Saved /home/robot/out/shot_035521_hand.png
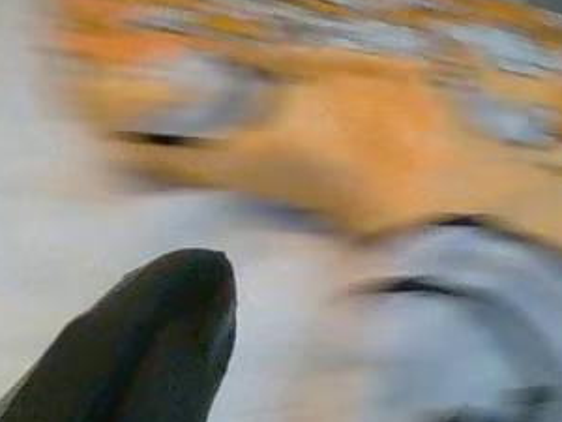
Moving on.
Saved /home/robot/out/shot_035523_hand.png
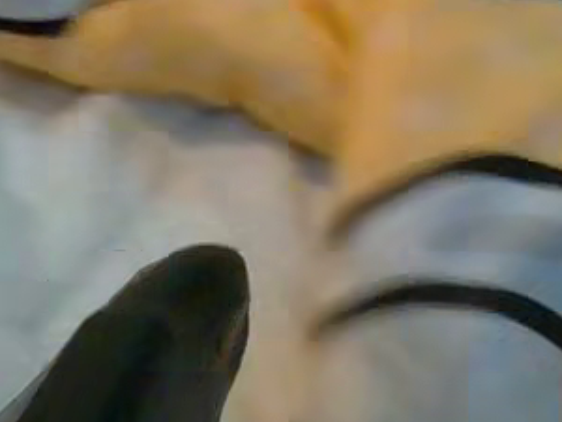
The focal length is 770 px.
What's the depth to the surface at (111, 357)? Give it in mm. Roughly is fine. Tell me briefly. Close to 74 mm.
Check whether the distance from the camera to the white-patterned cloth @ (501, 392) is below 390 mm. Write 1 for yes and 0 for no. 1
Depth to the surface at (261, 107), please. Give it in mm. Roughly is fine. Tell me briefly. Somewhere near 226 mm.
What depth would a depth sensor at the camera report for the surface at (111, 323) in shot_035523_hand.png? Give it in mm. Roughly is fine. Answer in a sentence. I'd say 80 mm.
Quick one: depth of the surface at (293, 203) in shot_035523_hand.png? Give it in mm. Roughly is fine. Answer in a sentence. I'd say 222 mm.
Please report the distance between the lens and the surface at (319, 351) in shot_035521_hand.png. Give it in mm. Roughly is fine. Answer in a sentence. I'd estimate 297 mm.
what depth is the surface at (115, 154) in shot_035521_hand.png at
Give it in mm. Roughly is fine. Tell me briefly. 422 mm.
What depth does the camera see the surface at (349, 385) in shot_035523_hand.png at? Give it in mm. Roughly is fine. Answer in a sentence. It's about 156 mm away.
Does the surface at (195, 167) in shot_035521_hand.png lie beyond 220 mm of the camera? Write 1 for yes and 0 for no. 1
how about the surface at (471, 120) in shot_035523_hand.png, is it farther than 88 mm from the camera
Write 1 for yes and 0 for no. 1
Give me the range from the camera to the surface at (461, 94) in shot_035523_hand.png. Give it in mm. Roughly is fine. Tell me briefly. Close to 182 mm.
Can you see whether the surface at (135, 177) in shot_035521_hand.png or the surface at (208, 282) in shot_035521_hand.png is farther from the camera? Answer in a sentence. That's the surface at (135, 177) in shot_035521_hand.png.
